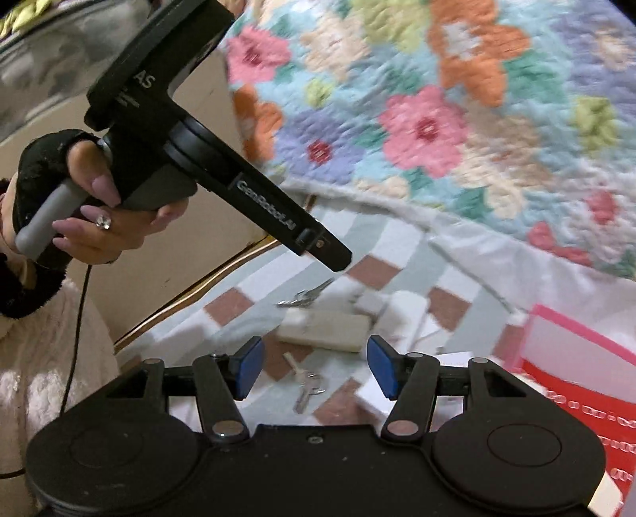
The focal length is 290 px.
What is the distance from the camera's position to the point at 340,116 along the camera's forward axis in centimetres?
45.3

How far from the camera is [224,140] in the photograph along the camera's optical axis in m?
0.46

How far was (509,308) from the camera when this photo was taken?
374 millimetres

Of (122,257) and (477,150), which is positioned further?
(122,257)

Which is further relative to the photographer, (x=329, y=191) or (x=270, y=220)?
(x=329, y=191)

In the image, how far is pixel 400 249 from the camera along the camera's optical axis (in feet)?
1.64

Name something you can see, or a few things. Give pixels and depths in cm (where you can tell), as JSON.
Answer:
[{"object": "cream rectangular case", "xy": [330, 328], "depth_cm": 39.8}, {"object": "pink box", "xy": [572, 338]}]

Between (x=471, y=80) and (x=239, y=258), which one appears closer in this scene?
(x=471, y=80)

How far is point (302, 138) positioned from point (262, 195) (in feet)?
1.41

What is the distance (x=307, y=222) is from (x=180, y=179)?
0.07 m

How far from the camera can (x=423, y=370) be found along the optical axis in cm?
8.5

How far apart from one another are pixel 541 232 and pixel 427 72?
297mm

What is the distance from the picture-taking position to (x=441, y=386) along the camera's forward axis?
0.275 feet

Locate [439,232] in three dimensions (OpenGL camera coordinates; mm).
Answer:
(201, 70, -446)

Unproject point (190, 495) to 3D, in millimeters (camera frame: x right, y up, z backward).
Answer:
(-21, -38, -37)

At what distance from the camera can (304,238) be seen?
0.464 feet

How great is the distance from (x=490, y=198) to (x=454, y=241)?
3.61 inches

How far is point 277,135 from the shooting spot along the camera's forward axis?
1.654ft
